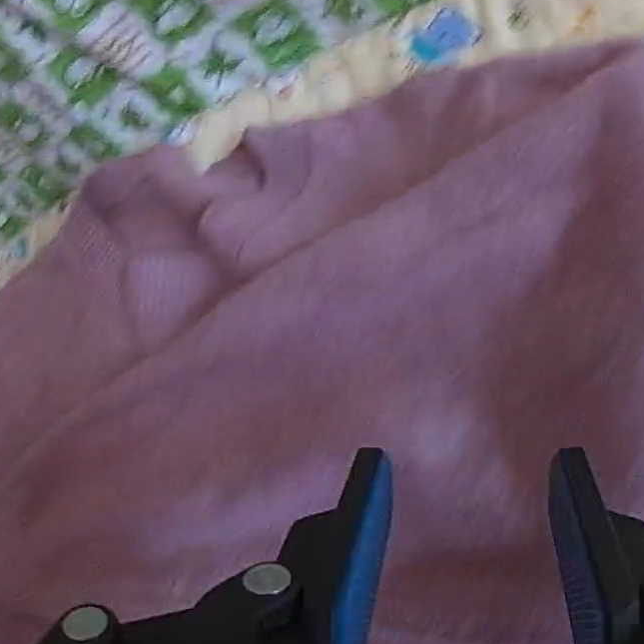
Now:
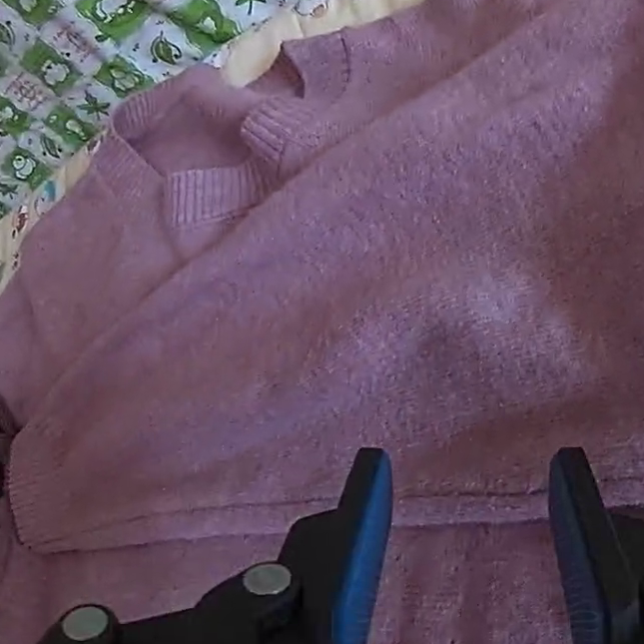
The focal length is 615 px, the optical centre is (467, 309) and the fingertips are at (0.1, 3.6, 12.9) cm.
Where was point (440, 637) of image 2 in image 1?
out of view
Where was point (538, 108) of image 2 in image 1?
[492, 239]
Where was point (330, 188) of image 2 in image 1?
[286, 297]
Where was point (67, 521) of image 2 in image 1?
[34, 586]
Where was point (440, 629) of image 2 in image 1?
out of view
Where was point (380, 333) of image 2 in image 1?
[328, 458]
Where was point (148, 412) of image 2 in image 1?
[110, 497]
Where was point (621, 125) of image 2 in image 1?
[573, 269]
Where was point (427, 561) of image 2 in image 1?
out of view
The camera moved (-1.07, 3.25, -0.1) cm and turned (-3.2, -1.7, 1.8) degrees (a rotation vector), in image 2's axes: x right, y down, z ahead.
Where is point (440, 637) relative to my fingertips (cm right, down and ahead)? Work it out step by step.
In image 1: out of view, so can't triangulate
Estimated depth ≈ 16.4 cm
Right of the camera ≈ -0.8 cm
Down from the camera ≈ 9.7 cm
Offset = (right, down, depth) - fingertips = (-0.8, 9.7, 16.4) - (0.1, 3.6, 12.9) = (-0.9, 6.1, 3.5) cm
Between the fingers? no
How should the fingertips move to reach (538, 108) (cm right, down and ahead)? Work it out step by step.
In image 1: (492, 239)
Lens distortion: too large to triangulate
Estimated depth ≈ 18.3 cm
Right of the camera ≈ 2.2 cm
Down from the camera ≈ -6.3 cm
Offset = (right, down, depth) - fingertips = (2.2, -6.3, 18.3) - (0.1, 3.6, 12.9) = (2.1, -9.9, 5.4) cm
Between the fingers? no
